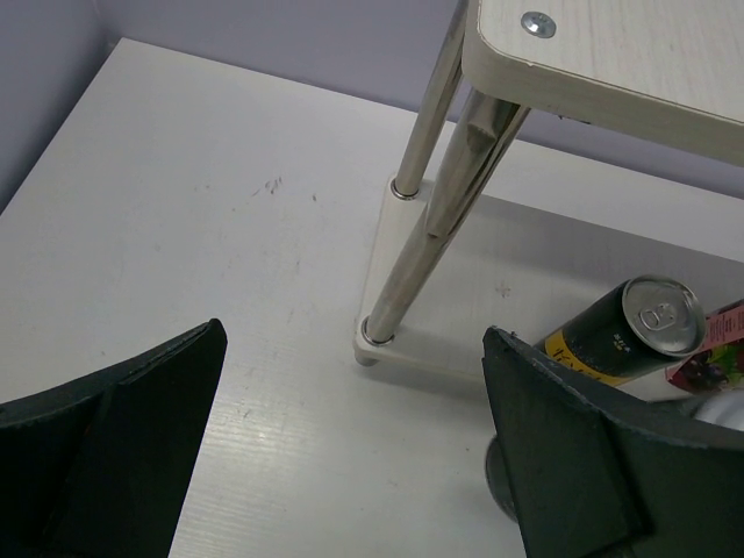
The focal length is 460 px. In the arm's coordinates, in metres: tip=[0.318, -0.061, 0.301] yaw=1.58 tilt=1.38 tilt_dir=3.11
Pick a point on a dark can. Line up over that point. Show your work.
Dark can: pixel (646, 324)
Where the gripper would land: (300, 455)
Gap right in the picture ~ 0.187 m
Gap up in the picture ~ 0.051 m
Picture right, in the arm's axes = (cos(yaw), sin(yaw)) = (cos(1.58), sin(1.58)) = (-0.009, 1.000)
Picture up, in the arm's axes = (-sin(yaw), cos(yaw)) = (-1.000, -0.009)
Move = gap right * picture right + gap up * picture up = 0.187 * (-0.009, 1.000) + 0.051 * (-1.000, -0.009) = (-0.053, 0.187) m
Goal = tip + move = (0.318, -0.061) + (-0.053, 0.187) = (0.265, 0.126) m
Length of the move = sqrt((-0.053)**2 + 0.187**2) = 0.194 m
Lined up to begin with (within 0.02 m)? 0.194 >= 0.02, so no
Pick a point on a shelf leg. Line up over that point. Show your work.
Shelf leg: pixel (489, 122)
Where the gripper would land: (300, 455)
Gap right in the picture ~ 0.046 m
Gap up in the picture ~ 0.079 m
Picture right, in the arm's axes = (cos(yaw), sin(yaw)) = (cos(1.58), sin(1.58)) = (-0.009, 1.000)
Picture up, in the arm's axes = (-sin(yaw), cos(yaw)) = (-1.000, -0.009)
Move = gap right * picture right + gap up * picture up = 0.046 * (-0.009, 1.000) + 0.079 * (-1.000, -0.009) = (-0.079, 0.045) m
Goal = tip + move = (0.318, -0.061) + (-0.079, 0.045) = (0.239, -0.016) m
Length of the move = sqrt((-0.079)**2 + 0.045**2) = 0.091 m
Lined up to begin with (within 0.02 m)? 0.091 >= 0.02, so no
